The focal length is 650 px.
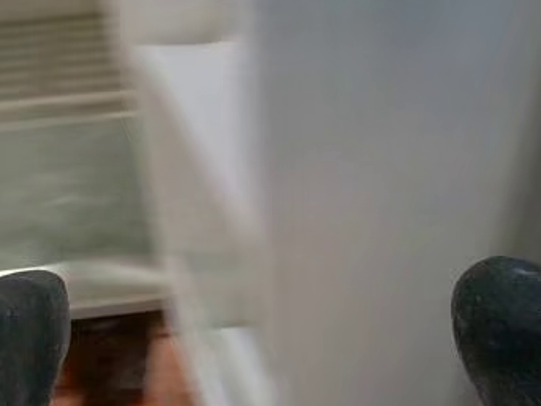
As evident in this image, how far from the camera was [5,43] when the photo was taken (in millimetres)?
854

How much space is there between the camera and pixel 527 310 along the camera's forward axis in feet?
0.28

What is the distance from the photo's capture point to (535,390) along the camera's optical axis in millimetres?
81

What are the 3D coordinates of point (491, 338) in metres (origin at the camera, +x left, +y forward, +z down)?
(-0.030, 0.090, 0.019)

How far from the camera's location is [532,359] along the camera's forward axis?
82 mm

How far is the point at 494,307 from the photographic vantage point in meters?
0.09

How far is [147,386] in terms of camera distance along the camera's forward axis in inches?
38.27

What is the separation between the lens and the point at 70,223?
0.87 metres

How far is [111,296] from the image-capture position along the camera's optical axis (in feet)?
2.75

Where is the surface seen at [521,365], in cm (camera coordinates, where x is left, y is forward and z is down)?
(-3.2, 8.4, 2.1)

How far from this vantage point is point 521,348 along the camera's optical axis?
3.30 inches
